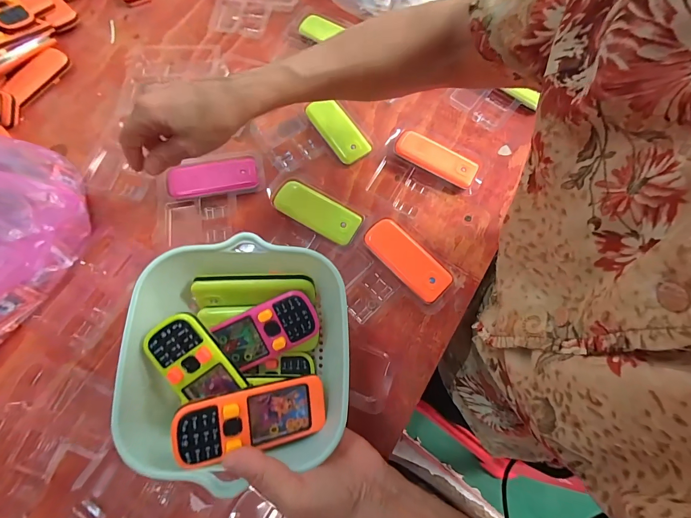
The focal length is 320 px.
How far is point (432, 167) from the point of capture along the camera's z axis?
1.307ft

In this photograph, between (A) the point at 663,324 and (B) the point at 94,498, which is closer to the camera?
(A) the point at 663,324

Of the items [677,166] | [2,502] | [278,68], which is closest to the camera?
[677,166]

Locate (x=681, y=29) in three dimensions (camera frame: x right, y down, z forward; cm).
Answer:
(15.9, -10.9, 15.3)

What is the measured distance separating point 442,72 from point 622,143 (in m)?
0.166

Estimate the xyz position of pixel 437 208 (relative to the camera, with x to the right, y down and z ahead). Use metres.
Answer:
(0.114, -0.062, 0.401)

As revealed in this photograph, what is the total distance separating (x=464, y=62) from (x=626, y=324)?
24.4cm

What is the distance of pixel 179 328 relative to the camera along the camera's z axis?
238mm

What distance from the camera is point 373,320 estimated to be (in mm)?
351

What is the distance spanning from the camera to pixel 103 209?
0.392 m

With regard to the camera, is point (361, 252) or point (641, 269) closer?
point (641, 269)

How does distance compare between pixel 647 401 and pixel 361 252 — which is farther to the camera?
pixel 361 252

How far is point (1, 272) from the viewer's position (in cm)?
30.0

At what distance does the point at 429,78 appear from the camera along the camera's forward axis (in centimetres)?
30.9

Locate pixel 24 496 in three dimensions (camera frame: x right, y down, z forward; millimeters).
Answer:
(-293, 217, 296)

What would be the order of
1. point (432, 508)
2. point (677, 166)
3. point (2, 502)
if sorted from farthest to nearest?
point (2, 502) → point (432, 508) → point (677, 166)

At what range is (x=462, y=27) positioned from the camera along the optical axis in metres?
0.267

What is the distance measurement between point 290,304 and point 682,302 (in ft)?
0.786

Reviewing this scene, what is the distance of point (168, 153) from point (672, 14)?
13.08 inches

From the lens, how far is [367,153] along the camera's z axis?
419 mm

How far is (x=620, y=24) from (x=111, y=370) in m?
0.487

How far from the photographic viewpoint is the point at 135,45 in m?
0.495

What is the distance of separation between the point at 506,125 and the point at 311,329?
1.256ft
